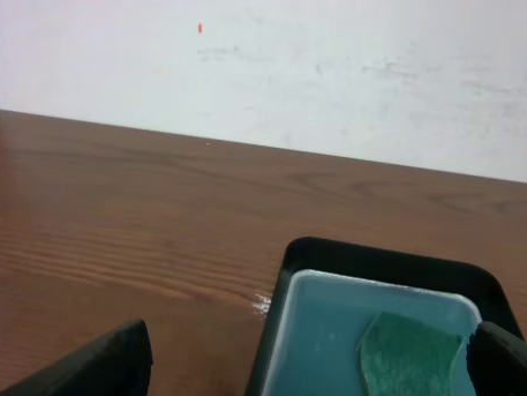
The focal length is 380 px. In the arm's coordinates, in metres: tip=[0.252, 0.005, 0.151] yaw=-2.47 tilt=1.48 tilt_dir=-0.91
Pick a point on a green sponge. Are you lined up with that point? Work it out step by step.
Green sponge: pixel (408, 351)
Going straight down, the gripper lands: below the picture
Gap right in the picture ≈ 0.087 m
Gap up in the picture ≈ 0.108 m
Picture right, in the arm's axes = (cos(yaw), sin(yaw)) = (cos(-2.47), sin(-2.47)) = (-0.783, -0.622)
Picture up, in the arm's axes = (-sin(yaw), cos(yaw)) = (0.622, -0.783)
Move = gap right * picture right + gap up * picture up = 0.087 * (-0.783, -0.622) + 0.108 * (0.622, -0.783) = (-0.001, -0.139) m
Goal = tip + move = (0.252, 0.005) + (-0.001, -0.139) = (0.251, -0.134) m
Distance to move = sqrt((-0.001)^2 + (-0.139)^2) = 0.139 m
Lined up (within 0.02 m)? 0.139 >= 0.02, so no
